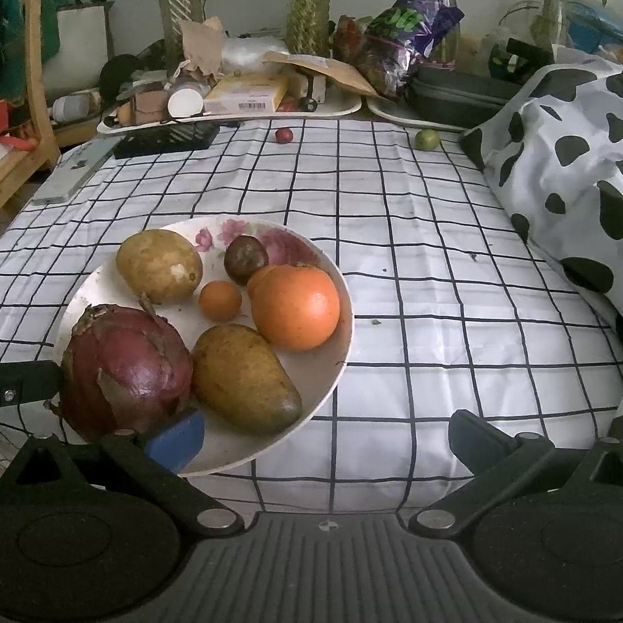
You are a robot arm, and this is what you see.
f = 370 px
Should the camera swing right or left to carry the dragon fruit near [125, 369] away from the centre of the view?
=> right
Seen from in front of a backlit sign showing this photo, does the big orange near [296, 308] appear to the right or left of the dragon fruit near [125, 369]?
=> right
